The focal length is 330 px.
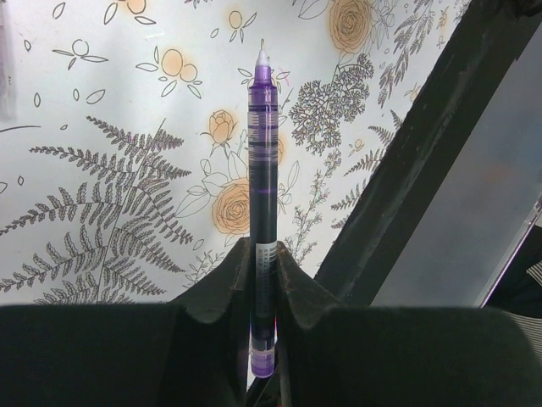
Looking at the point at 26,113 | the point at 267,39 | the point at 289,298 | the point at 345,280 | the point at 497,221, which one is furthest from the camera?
the point at 497,221

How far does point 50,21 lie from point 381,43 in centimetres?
21.2

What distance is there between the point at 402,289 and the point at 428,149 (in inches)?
7.30

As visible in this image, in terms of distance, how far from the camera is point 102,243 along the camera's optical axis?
0.597 ft

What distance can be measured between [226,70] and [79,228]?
11.7cm

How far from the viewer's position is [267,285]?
0.393 feet

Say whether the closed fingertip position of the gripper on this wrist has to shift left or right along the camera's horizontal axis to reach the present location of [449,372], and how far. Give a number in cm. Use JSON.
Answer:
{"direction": "right", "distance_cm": 1.8}

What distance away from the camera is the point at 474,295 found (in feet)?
2.024

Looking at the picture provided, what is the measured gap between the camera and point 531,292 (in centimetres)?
81.9

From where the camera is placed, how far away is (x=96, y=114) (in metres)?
0.157

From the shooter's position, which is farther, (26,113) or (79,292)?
(79,292)

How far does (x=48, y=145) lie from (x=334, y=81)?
17.9 cm

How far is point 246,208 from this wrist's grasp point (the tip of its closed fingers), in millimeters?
83

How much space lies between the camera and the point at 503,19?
32.6 cm

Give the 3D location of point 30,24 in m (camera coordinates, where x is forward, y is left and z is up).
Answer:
(0.133, 0.095, 0.074)

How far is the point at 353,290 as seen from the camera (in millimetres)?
353

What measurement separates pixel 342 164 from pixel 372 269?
146 mm

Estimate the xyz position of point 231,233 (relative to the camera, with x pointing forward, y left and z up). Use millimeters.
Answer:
(231, 23, -19)

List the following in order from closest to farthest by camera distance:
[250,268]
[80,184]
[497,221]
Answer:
1. [250,268]
2. [80,184]
3. [497,221]

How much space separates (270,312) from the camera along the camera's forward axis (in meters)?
0.123

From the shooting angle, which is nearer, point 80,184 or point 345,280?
point 80,184

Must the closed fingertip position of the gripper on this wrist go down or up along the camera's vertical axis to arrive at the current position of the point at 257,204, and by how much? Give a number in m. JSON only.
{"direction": "up", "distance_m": 0.019}

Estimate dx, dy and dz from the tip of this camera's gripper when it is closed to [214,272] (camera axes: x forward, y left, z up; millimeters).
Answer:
(-47, 14, -2)

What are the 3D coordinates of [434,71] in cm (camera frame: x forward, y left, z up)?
(29.5, -15.3, 12.1)

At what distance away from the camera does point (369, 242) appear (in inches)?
13.26

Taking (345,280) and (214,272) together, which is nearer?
(214,272)

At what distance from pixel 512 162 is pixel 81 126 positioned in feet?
1.819
